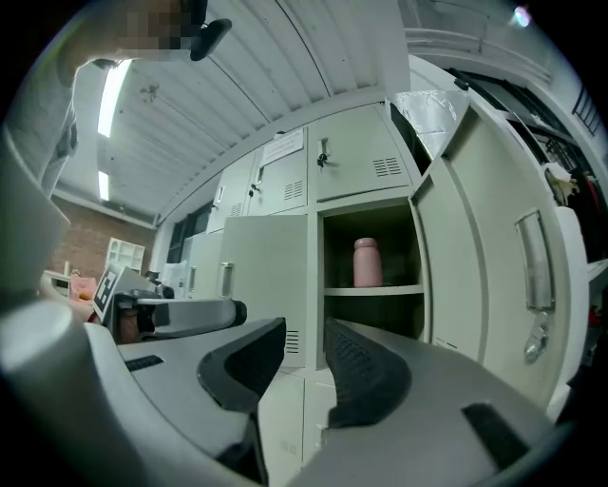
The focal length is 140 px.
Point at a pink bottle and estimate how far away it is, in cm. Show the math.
Location: (366, 259)
Edges: (353, 262), (380, 262)
Apparent span = 380 - 353 = 27 px
Real span ≈ 7.1 cm
Distance = focal length · real span / apparent span = 140 · 7.1 / 27 = 36.8 cm
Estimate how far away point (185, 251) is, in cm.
234.9
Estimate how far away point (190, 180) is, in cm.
214.1
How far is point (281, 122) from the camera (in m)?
1.324
